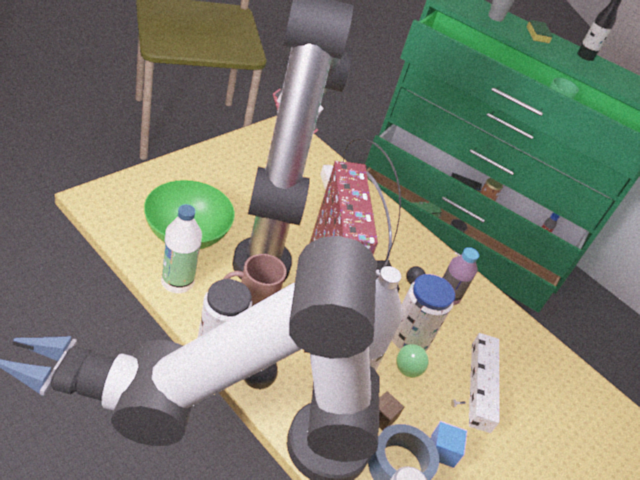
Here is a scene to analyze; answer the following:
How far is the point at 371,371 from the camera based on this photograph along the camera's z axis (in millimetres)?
1089

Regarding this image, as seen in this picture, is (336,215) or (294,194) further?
(294,194)

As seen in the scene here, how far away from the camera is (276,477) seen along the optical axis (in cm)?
190.2

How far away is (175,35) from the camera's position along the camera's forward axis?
2.48 m

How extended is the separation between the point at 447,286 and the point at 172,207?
0.58 m

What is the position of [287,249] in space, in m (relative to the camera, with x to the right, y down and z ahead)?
(-0.066, 0.019, 1.412)

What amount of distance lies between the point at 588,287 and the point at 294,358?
72.40 inches

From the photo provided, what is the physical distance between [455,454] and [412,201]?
1.76m

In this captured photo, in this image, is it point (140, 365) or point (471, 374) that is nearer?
point (140, 365)

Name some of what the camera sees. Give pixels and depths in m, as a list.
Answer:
- bowl (196, 194): 1.458 m

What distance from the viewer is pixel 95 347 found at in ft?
6.75

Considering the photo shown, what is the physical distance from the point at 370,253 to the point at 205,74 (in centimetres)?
245.9

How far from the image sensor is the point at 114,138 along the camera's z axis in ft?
8.95

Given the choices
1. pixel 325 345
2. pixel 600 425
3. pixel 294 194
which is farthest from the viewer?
pixel 600 425

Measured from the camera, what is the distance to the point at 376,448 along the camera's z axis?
104.2 centimetres

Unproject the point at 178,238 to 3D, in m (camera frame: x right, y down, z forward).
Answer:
(-0.248, -0.003, 1.222)

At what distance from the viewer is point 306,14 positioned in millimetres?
1110

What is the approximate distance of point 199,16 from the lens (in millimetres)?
2614
